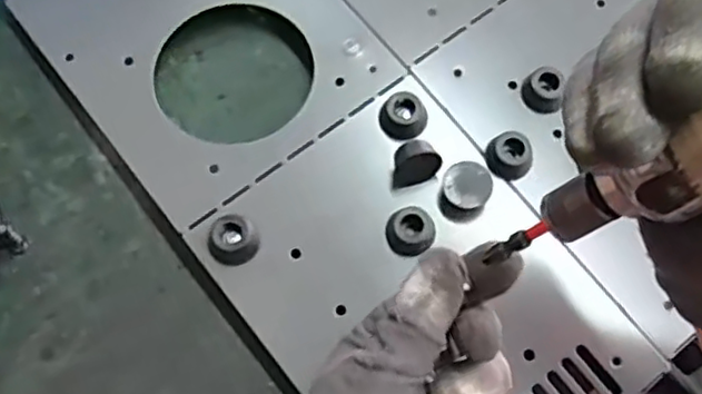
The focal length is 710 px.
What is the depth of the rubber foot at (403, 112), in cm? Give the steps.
Edge pixels: (378, 117), (427, 117)
Real span ≈ 2.6 cm
Apparent span = 427 - 378 = 49 px
Depth = focal length * real span / apparent span = 710 * 2.6 / 49 = 37.7 cm
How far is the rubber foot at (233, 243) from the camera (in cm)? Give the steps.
Edge pixels: (207, 241), (260, 241)
Real span ≈ 2.6 cm
Apparent span = 260 - 207 = 53 px
Depth = focal length * real span / apparent span = 710 * 2.6 / 53 = 34.8 cm
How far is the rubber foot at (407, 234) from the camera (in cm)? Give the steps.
Edge pixels: (410, 206), (410, 257)
Real span ≈ 2.6 cm
Apparent span = 257 - 206 = 51 px
Depth = focal length * real span / apparent span = 710 * 2.6 / 51 = 36.2 cm
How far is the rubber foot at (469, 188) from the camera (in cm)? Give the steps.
Edge pixels: (466, 161), (466, 222)
Real span ≈ 3.1 cm
Apparent span = 222 - 161 = 61 px
Depth = focal length * real span / apparent span = 710 * 3.1 / 61 = 36.1 cm
